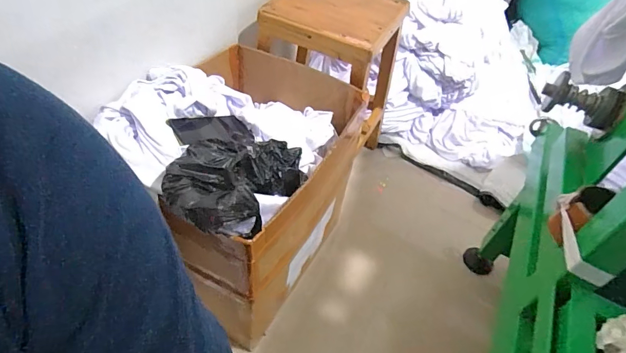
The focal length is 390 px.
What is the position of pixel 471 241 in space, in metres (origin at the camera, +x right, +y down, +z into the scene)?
(0.498, 0.204, 1.276)

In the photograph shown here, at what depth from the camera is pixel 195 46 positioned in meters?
0.825

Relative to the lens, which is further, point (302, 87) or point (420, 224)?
point (420, 224)

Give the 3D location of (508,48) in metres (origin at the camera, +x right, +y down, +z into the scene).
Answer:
(0.697, -0.458, 1.419)

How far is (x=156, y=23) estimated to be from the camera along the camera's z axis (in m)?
0.667

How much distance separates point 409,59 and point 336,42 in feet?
1.934

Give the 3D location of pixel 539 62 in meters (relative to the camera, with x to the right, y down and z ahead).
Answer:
(1.062, -0.538, 1.881)

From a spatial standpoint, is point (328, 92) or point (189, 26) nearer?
point (189, 26)

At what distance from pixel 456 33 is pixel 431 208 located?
1.906 feet

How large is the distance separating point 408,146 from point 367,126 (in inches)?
13.03

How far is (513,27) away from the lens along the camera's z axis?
194.8 centimetres

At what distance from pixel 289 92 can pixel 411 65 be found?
0.611m

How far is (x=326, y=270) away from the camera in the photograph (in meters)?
1.016

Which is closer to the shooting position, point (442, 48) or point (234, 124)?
point (234, 124)

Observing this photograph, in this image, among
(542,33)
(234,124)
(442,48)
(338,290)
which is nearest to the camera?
(234,124)

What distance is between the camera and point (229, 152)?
1.888 ft

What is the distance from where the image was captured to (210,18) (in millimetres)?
809

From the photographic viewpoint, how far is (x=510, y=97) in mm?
1441

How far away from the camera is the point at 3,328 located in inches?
7.93

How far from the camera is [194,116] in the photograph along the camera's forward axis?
27.37 inches

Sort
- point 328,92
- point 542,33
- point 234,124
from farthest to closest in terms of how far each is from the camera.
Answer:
1. point 542,33
2. point 328,92
3. point 234,124

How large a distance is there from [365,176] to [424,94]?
34.1cm

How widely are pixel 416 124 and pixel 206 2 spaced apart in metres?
0.863
